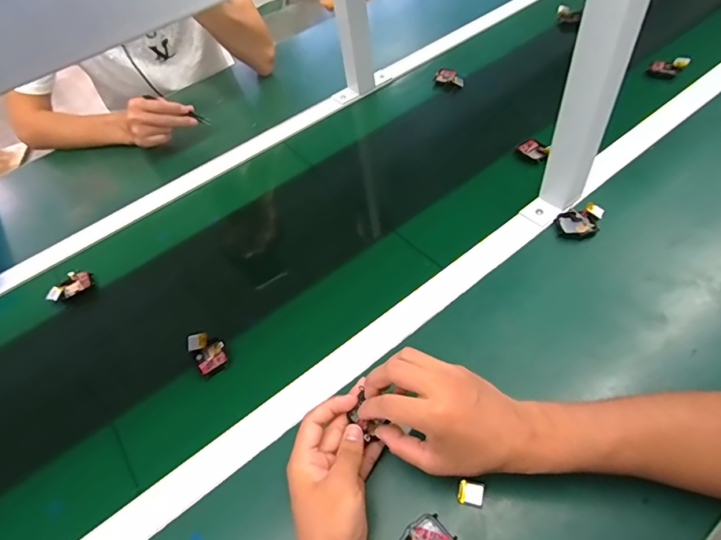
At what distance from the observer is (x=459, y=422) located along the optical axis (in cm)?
33.0

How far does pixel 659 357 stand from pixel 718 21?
720mm

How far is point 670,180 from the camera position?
582 millimetres

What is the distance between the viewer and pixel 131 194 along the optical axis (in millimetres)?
758

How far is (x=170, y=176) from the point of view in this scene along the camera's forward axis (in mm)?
790

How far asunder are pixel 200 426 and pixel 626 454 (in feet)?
1.298

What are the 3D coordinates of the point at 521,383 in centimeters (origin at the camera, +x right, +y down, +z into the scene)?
(16.7, 11.7, 45.7)

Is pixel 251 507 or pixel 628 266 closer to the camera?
pixel 251 507

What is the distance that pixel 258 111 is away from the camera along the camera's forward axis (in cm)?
84.6

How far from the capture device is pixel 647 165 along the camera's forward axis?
60.9 centimetres

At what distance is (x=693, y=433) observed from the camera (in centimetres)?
33.2

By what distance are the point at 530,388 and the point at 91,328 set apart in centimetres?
54.7

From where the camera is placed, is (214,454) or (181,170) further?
(181,170)

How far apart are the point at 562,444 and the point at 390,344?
0.206 meters

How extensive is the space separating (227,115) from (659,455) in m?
0.853

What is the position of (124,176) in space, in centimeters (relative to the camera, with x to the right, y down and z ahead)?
(-42.0, -16.7, 78.4)

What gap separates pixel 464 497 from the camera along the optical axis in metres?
0.388

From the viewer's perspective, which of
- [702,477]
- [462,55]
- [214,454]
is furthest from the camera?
[462,55]

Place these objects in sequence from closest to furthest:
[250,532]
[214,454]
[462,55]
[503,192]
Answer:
1. [250,532]
2. [214,454]
3. [503,192]
4. [462,55]

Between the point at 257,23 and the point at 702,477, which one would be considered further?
the point at 257,23

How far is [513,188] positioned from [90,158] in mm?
751

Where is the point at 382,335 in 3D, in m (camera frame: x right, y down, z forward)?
(0.026, 0.076, 0.515)

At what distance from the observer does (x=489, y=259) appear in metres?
0.543
